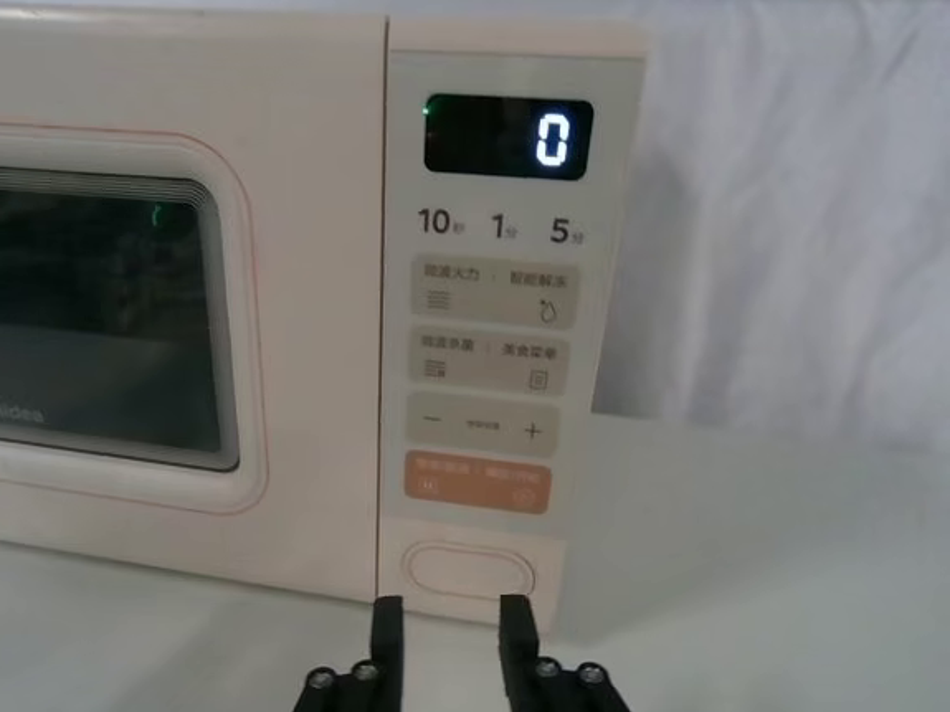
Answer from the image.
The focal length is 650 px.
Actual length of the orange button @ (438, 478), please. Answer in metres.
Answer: 0.059 m
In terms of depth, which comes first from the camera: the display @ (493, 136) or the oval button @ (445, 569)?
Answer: the display
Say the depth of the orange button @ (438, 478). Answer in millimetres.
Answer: 266 mm
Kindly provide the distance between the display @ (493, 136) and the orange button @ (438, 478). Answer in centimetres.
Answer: 13.1 cm
